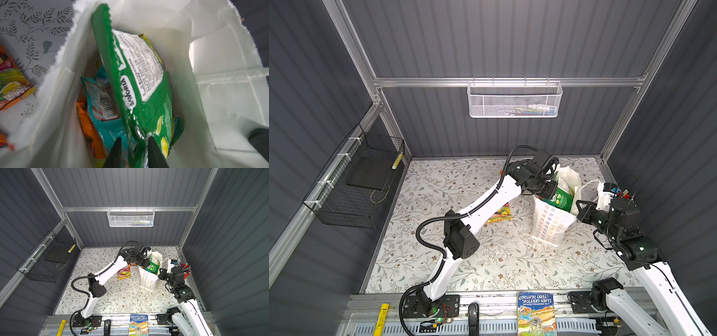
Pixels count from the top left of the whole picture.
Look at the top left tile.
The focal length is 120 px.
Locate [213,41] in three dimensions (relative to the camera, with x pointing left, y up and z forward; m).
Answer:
(-0.072, 0.036, 0.106)

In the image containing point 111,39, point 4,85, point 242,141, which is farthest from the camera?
point 4,85

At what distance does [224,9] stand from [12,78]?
34.1cm

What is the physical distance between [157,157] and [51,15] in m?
0.365

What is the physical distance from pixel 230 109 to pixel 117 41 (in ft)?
0.395

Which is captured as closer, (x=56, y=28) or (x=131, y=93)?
(x=131, y=93)

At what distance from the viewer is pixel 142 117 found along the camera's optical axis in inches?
3.60

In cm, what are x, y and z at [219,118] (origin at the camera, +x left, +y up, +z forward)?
(-8.7, -3.2, 12.5)

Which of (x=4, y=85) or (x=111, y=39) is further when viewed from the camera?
(x=4, y=85)

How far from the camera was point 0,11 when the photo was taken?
9.97 inches

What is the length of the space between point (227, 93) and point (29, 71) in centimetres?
35.6

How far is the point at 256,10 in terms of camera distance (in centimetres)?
32.1

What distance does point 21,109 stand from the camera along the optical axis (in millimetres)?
255

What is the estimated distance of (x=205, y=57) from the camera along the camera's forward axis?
0.386 feet

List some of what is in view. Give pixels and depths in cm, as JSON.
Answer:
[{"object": "table", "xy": [28, 6], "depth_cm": 27.1}, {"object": "green packet", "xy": [139, 83], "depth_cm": 9.5}]

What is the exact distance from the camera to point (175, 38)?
13.5 cm

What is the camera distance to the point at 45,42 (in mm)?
277

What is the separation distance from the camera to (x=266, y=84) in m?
0.092
